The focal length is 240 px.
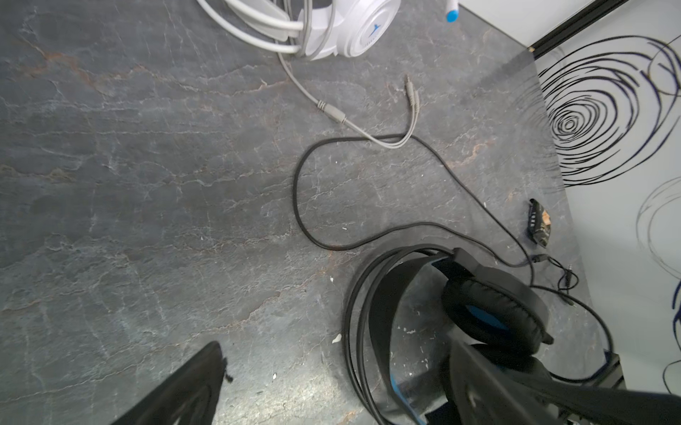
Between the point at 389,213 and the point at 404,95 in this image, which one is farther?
the point at 404,95

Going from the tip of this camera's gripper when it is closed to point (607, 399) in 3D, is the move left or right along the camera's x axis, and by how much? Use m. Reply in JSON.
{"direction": "right", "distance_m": 0.152}

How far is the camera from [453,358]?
0.086 m

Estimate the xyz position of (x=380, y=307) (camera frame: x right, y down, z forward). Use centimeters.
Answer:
(4.4, 8.9, 24.4)

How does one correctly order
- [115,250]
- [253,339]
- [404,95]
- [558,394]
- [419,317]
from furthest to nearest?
[404,95], [419,317], [253,339], [115,250], [558,394]

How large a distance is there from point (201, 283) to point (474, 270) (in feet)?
0.880

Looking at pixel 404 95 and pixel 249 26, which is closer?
pixel 249 26

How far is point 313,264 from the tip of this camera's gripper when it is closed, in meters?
0.146

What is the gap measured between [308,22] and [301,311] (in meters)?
0.251

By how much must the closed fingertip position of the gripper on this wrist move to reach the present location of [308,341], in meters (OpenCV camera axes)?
(-0.027, 0.059, 0.128)

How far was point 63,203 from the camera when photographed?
162 mm

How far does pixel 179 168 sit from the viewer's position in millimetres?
197

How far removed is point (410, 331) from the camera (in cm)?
28.1

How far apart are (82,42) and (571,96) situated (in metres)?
0.903

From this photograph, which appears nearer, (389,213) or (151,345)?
(151,345)

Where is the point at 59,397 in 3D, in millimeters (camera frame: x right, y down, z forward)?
(-172, 105, 146)

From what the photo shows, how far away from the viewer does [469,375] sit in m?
0.075

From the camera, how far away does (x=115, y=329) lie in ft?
0.534

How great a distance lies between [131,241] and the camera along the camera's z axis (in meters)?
0.175

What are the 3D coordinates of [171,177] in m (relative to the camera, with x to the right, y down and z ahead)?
(-0.136, -0.030, 0.194)

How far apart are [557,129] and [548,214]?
0.276 metres

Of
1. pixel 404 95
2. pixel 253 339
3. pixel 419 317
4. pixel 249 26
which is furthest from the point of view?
pixel 404 95

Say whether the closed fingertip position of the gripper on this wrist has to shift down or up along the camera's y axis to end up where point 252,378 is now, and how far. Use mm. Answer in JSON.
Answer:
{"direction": "down", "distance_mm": 75}

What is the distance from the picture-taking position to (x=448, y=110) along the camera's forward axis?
1.290 ft

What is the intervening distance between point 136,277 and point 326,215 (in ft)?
0.533

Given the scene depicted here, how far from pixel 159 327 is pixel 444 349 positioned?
0.305m

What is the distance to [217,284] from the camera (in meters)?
0.196
